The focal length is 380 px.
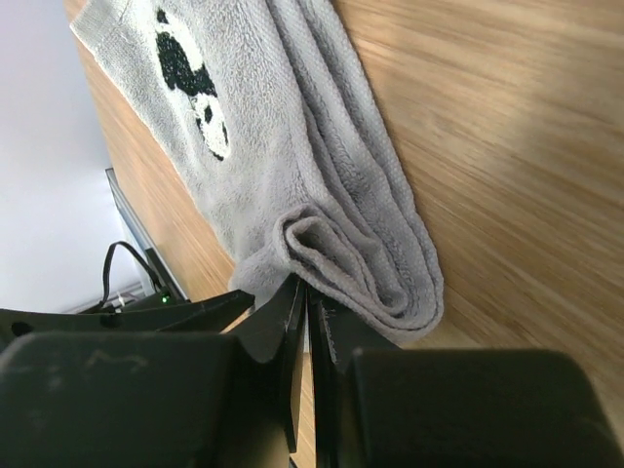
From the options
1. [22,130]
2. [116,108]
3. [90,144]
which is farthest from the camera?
[90,144]

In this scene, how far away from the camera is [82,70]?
1.779 ft

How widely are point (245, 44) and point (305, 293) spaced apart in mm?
88

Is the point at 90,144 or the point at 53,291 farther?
the point at 53,291

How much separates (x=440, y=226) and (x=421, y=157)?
0.020 m

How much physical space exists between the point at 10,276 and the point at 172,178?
527mm

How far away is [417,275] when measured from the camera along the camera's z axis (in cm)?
11.3

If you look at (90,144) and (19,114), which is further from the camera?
(90,144)

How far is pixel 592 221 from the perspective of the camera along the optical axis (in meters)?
0.074

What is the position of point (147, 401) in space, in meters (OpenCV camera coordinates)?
(-0.014, 0.014, 0.031)

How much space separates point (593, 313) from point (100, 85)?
503 millimetres

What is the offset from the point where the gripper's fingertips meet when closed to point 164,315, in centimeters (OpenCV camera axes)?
(-6.4, 1.9, 2.1)

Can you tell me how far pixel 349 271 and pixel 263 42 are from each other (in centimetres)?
8.0

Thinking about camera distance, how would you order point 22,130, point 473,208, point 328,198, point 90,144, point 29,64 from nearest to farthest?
1. point 473,208
2. point 328,198
3. point 29,64
4. point 22,130
5. point 90,144

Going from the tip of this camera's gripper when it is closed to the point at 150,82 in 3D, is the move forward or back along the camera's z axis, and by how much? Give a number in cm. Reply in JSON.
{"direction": "forward", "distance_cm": 6.2}

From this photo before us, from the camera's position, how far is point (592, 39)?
0.212 feet

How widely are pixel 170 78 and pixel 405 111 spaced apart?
143mm

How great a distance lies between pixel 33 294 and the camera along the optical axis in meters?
0.688

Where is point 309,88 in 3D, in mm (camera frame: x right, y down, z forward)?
(-1, -47, 123)

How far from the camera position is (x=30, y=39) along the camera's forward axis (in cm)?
49.1

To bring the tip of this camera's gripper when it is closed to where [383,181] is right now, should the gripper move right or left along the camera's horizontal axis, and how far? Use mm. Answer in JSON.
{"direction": "right", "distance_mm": 23}

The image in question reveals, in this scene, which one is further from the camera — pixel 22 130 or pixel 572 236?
pixel 22 130

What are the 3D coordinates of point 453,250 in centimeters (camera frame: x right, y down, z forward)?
(3.9, 0.5, 10.5)

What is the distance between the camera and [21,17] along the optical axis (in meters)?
0.475

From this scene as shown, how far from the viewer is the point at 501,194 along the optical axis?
0.088 metres

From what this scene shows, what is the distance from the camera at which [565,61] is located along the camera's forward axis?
69 millimetres

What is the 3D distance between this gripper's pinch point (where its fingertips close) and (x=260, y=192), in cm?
4.2
